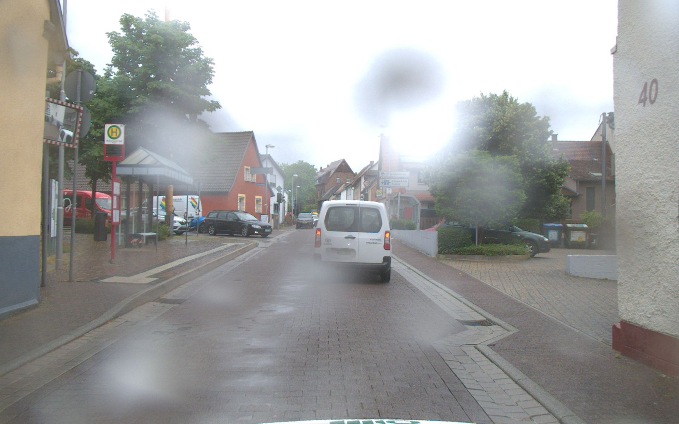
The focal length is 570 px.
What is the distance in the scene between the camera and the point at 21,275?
7775 mm

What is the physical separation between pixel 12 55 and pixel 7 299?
303cm

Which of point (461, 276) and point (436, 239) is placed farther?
point (436, 239)

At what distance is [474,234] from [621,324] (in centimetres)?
1546

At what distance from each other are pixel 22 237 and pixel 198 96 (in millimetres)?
17546

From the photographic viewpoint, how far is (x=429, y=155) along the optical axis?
38693mm

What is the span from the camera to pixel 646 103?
5817 millimetres

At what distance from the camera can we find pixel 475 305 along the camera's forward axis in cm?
981

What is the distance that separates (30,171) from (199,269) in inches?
244

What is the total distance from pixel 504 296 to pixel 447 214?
9488 mm

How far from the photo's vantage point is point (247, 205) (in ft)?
158

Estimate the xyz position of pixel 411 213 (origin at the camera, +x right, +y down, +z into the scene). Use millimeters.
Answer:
(4300, 279, 37046)

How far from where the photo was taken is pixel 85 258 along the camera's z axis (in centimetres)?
1542

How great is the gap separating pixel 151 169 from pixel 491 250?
37.9ft

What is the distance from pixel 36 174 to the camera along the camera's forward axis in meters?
8.19

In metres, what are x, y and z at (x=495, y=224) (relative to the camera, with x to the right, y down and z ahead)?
(5.17, 0.52, 19.57)

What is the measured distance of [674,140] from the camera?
17.6ft

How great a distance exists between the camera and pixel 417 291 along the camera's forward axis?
11539mm

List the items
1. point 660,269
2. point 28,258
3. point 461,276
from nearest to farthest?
point 660,269 → point 28,258 → point 461,276

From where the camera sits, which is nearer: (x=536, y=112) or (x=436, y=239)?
(x=436, y=239)

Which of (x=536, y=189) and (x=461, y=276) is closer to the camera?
(x=461, y=276)

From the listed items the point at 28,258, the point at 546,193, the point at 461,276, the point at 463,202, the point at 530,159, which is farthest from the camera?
the point at 546,193

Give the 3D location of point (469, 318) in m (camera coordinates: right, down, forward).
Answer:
(1.91, 1.61, 8.76)
